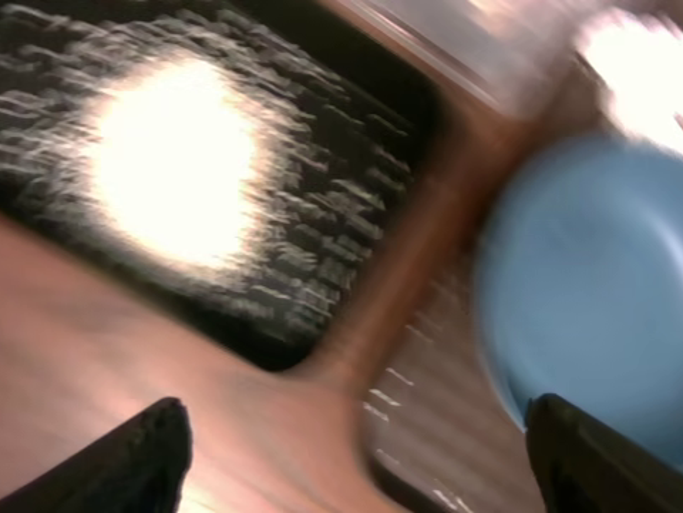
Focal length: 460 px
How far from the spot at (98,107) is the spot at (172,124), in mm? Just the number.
42
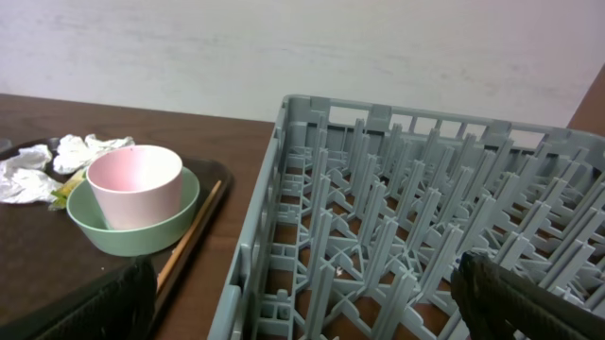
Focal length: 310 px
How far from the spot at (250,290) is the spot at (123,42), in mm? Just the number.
547
